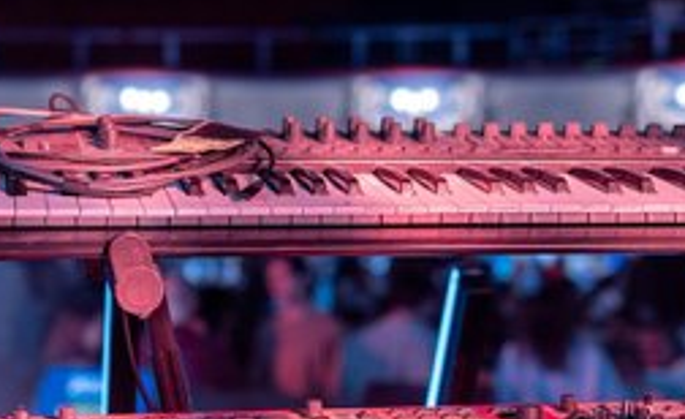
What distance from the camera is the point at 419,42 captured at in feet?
45.9

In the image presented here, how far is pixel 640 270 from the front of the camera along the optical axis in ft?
21.6

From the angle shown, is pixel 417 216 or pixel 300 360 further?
pixel 300 360

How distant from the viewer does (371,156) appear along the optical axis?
223 cm

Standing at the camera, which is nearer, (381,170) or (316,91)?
(381,170)

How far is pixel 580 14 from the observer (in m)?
13.3

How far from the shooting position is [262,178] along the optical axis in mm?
2100

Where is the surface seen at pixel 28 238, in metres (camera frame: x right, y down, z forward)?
(-0.39, 0.03, 1.86)

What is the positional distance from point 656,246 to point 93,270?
0.75 metres

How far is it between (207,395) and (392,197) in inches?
178

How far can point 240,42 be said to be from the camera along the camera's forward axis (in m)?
14.4

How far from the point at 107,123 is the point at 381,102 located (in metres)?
10.5

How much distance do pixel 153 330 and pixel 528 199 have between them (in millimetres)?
566

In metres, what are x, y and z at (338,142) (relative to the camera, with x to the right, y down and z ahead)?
(-0.01, -0.10, 2.28)

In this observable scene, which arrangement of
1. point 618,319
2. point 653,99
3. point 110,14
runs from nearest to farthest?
point 618,319, point 653,99, point 110,14

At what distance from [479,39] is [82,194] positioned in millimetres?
11995

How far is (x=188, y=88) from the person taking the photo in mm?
12974

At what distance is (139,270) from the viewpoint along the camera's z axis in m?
1.85

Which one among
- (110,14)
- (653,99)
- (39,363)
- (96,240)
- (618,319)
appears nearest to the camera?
(96,240)

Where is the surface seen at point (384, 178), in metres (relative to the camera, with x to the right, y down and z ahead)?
(0.06, -0.04, 2.16)

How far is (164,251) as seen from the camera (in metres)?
1.94

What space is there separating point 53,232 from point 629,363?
388 centimetres

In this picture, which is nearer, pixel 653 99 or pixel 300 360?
pixel 300 360
